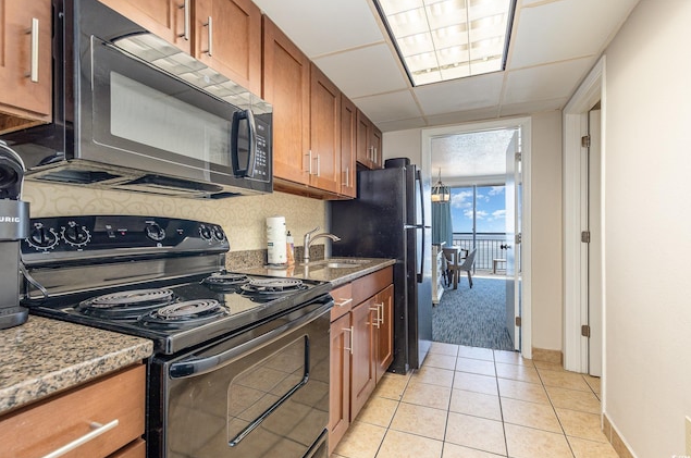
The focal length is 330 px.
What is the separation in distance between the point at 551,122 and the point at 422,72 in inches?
54.0

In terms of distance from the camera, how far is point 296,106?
1809 mm

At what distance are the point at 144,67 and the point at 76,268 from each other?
25.6 inches

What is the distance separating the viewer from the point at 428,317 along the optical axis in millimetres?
2946

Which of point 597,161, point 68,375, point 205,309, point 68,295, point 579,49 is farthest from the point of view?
point 597,161

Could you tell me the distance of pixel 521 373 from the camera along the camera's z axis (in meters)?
2.54

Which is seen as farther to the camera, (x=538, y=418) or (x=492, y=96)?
(x=492, y=96)

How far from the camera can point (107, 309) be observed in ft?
2.74

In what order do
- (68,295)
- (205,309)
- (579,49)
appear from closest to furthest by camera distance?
(205,309)
(68,295)
(579,49)

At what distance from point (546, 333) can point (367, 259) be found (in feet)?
5.58

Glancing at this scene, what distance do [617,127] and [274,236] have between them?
1953mm

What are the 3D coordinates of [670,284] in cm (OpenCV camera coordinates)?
(125, 21, 126)

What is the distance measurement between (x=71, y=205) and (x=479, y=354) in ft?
9.92

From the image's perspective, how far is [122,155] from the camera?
864 millimetres

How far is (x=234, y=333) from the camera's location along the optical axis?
34.5 inches

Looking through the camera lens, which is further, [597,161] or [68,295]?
[597,161]

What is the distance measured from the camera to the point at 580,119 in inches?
101

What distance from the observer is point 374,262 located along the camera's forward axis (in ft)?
7.64

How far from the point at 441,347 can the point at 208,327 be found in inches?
108

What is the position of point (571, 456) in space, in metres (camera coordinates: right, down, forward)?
(1.12, 1.12, 1.62)

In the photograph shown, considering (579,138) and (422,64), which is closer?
(422,64)

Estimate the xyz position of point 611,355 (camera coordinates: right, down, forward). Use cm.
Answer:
(146, 69, 180)

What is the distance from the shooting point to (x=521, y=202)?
2.90 meters
